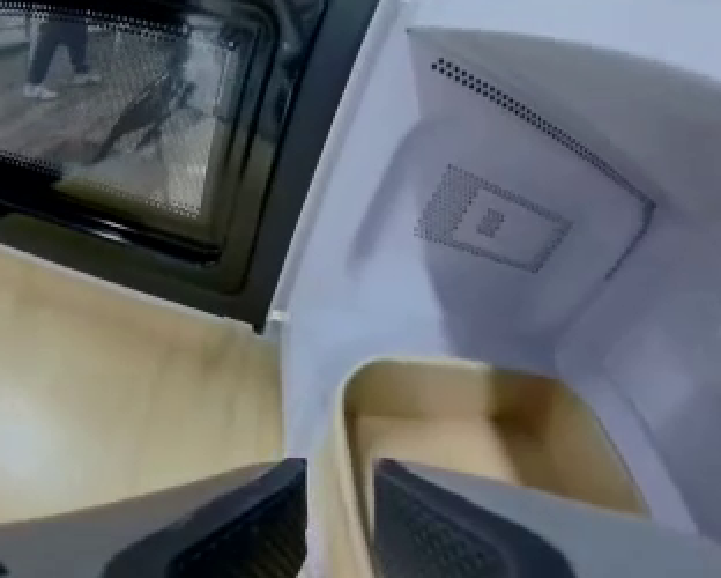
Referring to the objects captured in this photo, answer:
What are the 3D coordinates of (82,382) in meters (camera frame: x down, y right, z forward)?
(0.060, -0.176, 0.179)

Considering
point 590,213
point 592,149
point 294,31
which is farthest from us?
point 590,213

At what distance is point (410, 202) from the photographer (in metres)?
0.214

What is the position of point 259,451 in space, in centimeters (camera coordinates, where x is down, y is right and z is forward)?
(10.2, -6.1, 19.9)

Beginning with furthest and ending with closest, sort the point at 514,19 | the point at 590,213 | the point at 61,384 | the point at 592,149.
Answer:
the point at 590,213 > the point at 592,149 > the point at 61,384 > the point at 514,19

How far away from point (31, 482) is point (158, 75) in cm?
23.4

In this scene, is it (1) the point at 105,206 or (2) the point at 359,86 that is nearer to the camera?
(2) the point at 359,86

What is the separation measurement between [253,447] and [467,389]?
0.134m

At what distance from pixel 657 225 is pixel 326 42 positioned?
11.54 inches

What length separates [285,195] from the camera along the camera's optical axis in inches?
7.49

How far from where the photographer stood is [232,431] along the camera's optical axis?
7.95 inches

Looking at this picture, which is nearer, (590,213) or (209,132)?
(209,132)

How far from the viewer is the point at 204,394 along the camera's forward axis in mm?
212

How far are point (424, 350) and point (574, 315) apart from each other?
6.60 inches

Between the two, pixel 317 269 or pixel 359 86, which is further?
pixel 317 269

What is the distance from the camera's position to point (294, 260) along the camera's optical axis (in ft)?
0.705

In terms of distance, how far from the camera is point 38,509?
0.391 ft

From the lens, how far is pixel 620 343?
0.914 feet

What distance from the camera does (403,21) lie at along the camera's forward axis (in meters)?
0.133

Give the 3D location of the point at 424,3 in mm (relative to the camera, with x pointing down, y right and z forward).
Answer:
(-117, 28, 120)

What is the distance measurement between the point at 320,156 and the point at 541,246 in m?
0.194

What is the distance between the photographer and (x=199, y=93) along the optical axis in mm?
166

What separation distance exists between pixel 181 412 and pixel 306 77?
20.5 cm
